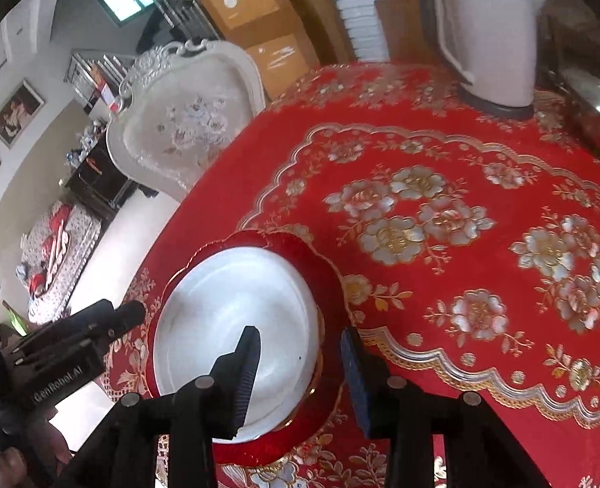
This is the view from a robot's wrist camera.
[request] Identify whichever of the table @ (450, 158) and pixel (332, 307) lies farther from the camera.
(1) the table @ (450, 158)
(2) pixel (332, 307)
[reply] 1
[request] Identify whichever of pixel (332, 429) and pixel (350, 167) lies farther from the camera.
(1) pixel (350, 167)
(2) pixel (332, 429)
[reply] 1
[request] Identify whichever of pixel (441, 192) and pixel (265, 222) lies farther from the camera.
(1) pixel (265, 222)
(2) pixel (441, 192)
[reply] 1
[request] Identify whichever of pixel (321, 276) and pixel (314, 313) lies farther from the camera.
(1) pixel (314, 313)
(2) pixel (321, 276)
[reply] 2
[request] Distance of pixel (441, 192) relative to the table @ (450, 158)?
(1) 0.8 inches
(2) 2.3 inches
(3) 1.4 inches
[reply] 2
